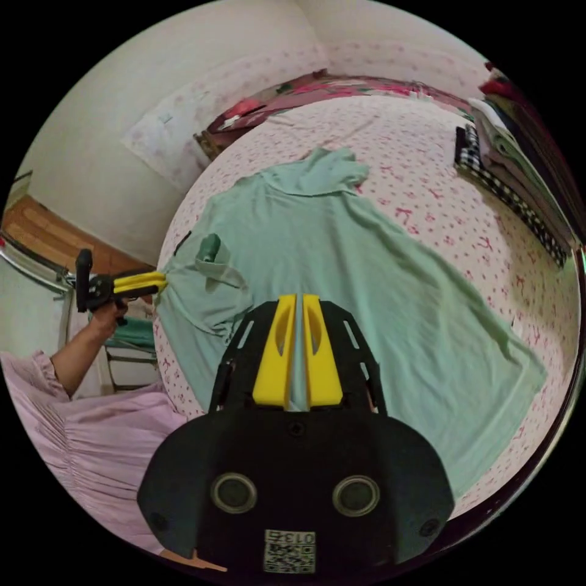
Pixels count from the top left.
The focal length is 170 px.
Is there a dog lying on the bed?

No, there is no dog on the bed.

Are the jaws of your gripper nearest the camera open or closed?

They are nearly closed, with only a narrow gap between them.

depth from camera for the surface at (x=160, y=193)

1200 mm, roughly.

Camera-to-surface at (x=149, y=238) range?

Around 1409 mm.

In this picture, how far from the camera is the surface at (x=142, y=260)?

Its depth is about 1497 mm.

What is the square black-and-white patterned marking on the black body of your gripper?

It is a QR code label.

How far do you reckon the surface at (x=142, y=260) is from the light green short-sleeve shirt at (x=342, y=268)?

It comes to 2216 mm.

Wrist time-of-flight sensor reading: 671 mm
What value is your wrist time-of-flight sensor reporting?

671 mm

